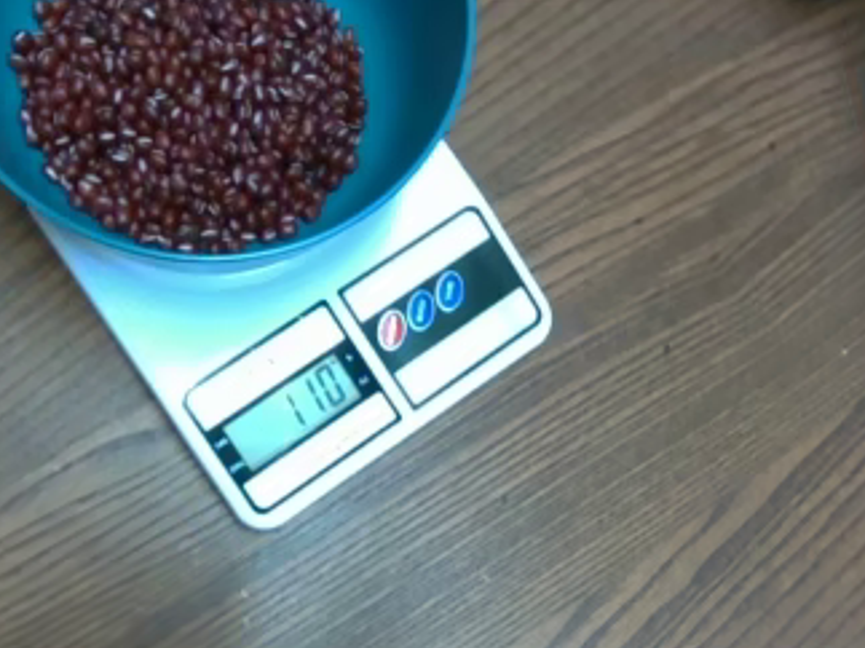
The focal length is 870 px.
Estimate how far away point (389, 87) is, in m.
0.31
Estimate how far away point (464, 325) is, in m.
0.35
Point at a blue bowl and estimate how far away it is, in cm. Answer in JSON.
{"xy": [413, 54], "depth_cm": 30.3}
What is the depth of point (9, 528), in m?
0.33
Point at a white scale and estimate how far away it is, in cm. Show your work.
Position in the image: (306, 352)
Endpoints: (148, 381), (464, 170)
Size in pixels = sqrt((464 - 148)^2 + (381 - 170)^2) = 380 px
Physical size: about 15.1 cm
Depth = focal length * physical size / size in pixels = 870 * 15.1 / 380 = 34.6 cm
